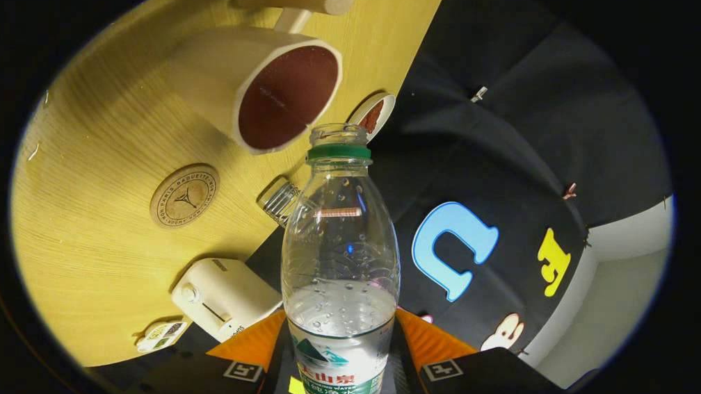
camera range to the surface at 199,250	0.307 m
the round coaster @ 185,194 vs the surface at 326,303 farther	the round coaster @ 185,194
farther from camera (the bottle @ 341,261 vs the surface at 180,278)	the surface at 180,278
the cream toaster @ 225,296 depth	0.282 m
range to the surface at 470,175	0.766 m
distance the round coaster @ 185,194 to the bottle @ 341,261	0.221 m
